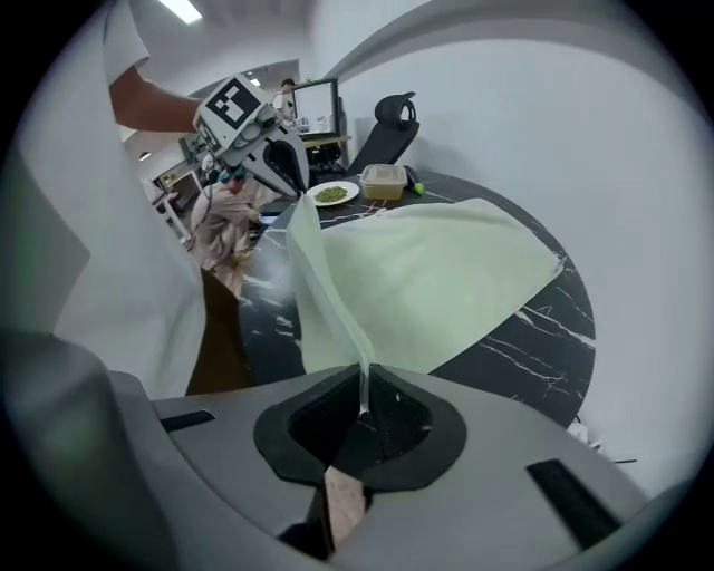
the spot at [484, 312] depth: 8 in
the towel at [434, 278] camera depth: 10 in
the spot at [456, 152] depth estimate: 26 in
spatial distance the towel at [434, 278] to the spot at [484, 312]: 4 in
less depth (the spot at [503, 197] vs the spot at [346, 165]): The spot at [503, 197]
